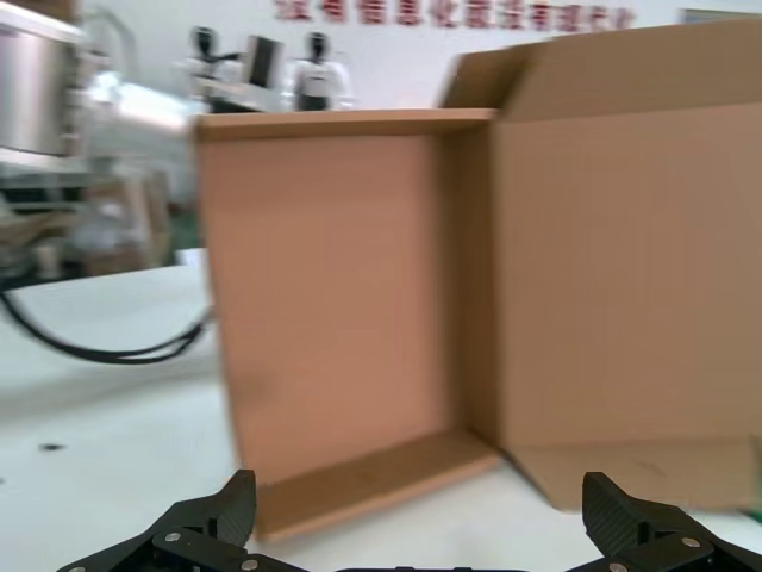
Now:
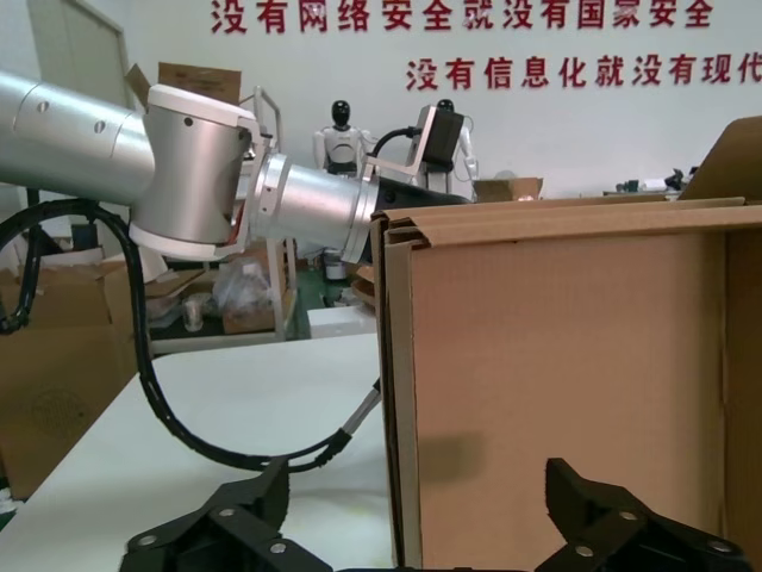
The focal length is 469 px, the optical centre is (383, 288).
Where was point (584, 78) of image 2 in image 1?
[453, 18]
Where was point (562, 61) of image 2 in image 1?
[433, 0]
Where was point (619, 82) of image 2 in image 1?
[487, 25]
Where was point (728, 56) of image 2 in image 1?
[577, 8]
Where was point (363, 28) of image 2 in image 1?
out of view
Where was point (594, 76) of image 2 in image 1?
[463, 18]
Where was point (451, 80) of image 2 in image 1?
[325, 12]
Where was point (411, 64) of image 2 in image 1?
out of view
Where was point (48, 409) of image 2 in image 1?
out of view
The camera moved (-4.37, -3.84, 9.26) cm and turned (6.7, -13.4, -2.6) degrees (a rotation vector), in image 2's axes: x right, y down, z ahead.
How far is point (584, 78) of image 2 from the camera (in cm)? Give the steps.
Same point in image 1: (453, 18)
Lens distortion: small
Without the rotation = (453, 18) rotated by (-6.7, 13.4, 2.6) degrees = (575, 78)
Parallax in x = 575 - 584 = -9 px, too small to triangulate
Depth ≈ 416.1 cm
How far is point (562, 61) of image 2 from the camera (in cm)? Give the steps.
Same point in image 1: (433, 0)
Lens distortion: small
Without the rotation = (433, 0) rotated by (-6.7, 13.4, 2.6) degrees = (554, 62)
Parallax in x = 554 - 562 = -8 px, too small to triangulate
Depth ≈ 408.1 cm
